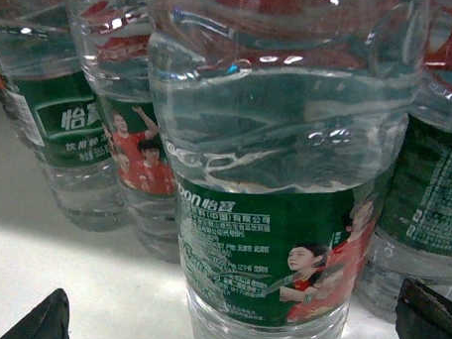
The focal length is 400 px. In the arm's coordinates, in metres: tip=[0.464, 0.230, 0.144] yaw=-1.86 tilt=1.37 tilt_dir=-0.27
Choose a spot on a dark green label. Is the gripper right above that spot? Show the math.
Dark green label: at (443, 207)
Spot straight below the gripper: (225, 301)
Error right in the image ≈ 0.080 m
Error up in the image ≈ 0.048 m
Image right, in the arm's axes = (cos(yaw), sin(yaw)) = (cos(-1.86), sin(-1.86)) = (-0.285, -0.958)
Image up, in the arm's axes = (-sin(yaw), cos(yaw)) = (0.958, -0.285)
Move = error right × image right + error up × image up = 0.080 × (-0.285, -0.958) + 0.048 × (0.958, -0.285) = (0.023, -0.090) m
Target = tip + move = (0.464, 0.230) + (0.023, -0.090) = (0.487, 0.140) m
Distance to move = √(0.023² + (-0.090)²) = 0.093 m
Lined up (within 0.02 m)? 0.093 ≥ 0.02, so no
